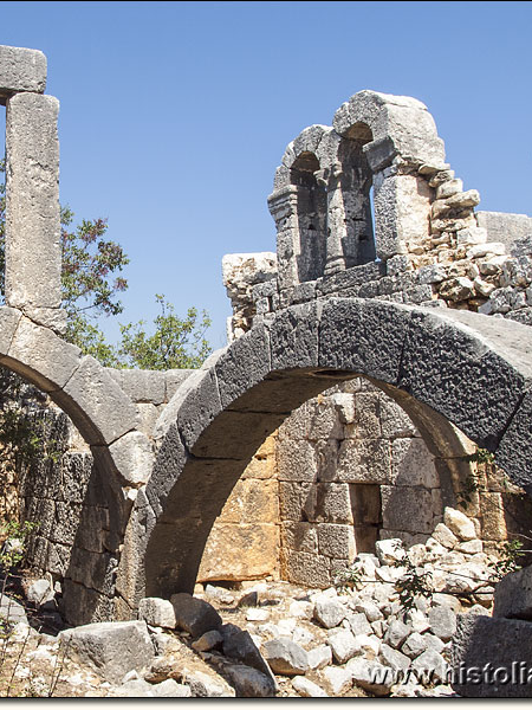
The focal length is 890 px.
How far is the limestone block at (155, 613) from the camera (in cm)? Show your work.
Endpoints: (138, 614), (175, 614)
True span ≈ 28.4 cm
Apparent span = 175 − 138 = 37 px
Distance from the camera = focal length × true span ÷ apparent span = 890 × 28.4 ÷ 37 = 683.1 cm
